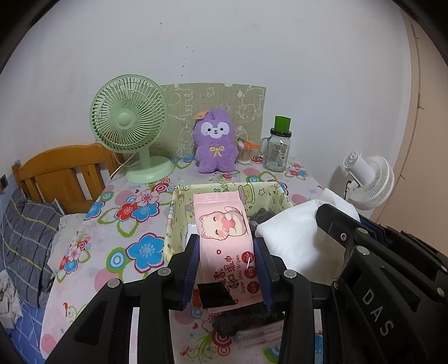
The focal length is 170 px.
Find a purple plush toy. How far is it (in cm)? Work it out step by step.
Location: (214, 141)
Edge pixels: (194, 143), (234, 139)
Span in pixels = √((234 - 194)² + (143 - 139)²) = 40 px
Real span ≈ 12.9 cm
Depth = focal length × real span / span in pixels = 170 × 12.9 / 40 = 54.8 cm
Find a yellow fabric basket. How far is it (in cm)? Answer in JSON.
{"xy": [176, 213], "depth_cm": 26.5}
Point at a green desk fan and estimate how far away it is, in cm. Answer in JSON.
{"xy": [129, 126], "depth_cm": 34.6}
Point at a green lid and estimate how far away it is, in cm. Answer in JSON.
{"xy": [282, 124], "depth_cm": 48.6}
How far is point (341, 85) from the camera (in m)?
0.518
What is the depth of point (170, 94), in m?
0.507
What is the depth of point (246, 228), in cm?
12.5
